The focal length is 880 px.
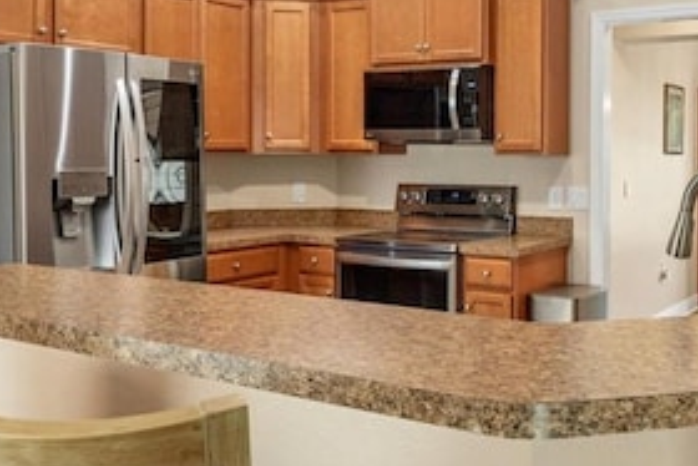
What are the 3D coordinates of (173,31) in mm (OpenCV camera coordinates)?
(-895, -1055, 4683)

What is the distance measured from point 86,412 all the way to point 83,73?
2.19 m

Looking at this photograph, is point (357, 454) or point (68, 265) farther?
point (68, 265)

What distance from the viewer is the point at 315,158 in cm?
554

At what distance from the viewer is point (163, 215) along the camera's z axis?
4.15 meters

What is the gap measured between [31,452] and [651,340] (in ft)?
2.48

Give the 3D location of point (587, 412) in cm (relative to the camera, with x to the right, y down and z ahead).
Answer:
(25, 19, 90)

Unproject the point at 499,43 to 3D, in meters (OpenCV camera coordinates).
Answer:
(0.78, -0.98, 4.43)

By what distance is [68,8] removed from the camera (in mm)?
4169

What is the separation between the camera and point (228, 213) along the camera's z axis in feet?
17.5

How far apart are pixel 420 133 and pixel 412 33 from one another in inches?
21.0

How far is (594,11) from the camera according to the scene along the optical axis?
4.38 metres

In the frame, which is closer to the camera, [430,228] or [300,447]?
[300,447]

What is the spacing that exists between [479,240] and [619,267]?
41.2 inches

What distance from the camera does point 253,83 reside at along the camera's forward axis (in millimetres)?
5119

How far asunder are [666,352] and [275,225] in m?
4.46

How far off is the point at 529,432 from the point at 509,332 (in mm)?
358

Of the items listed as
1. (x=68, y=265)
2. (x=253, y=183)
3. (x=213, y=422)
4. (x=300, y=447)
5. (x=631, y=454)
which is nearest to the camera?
(x=213, y=422)

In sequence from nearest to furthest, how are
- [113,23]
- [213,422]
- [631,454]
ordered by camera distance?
[213,422], [631,454], [113,23]

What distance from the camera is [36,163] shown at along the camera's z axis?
3.56 m

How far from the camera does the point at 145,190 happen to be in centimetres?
401

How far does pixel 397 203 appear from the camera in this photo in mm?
5230

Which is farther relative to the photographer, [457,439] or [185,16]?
[185,16]
